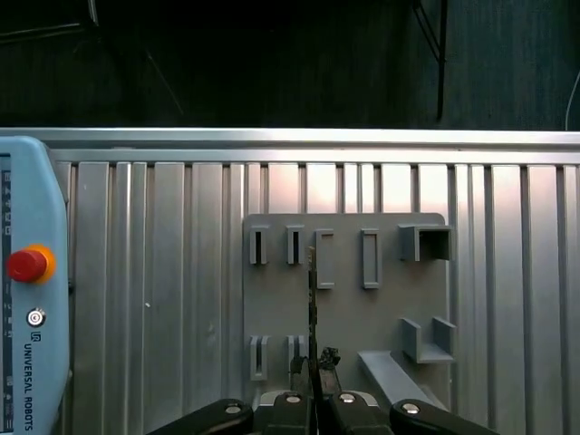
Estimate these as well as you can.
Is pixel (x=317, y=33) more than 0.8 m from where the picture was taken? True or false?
true
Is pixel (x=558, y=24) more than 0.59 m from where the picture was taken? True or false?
true
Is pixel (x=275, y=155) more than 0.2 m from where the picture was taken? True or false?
true
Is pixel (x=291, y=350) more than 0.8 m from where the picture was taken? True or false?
false
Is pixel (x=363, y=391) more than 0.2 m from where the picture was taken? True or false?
true
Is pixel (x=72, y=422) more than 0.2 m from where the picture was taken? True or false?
true
